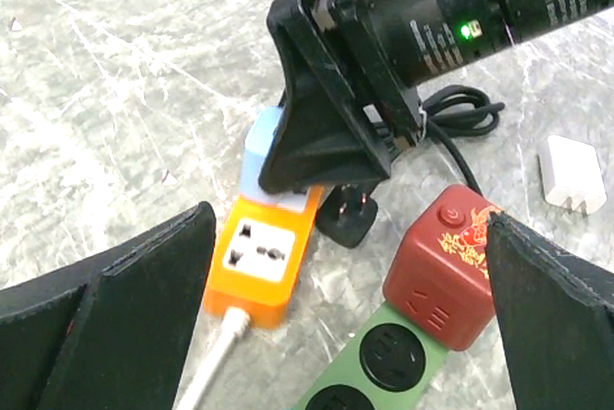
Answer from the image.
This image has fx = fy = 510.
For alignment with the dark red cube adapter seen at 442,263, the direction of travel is right.
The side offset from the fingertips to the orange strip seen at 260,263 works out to 0.056 m to the left.
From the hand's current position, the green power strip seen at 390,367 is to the right.
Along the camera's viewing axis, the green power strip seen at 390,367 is 0.267 m out.
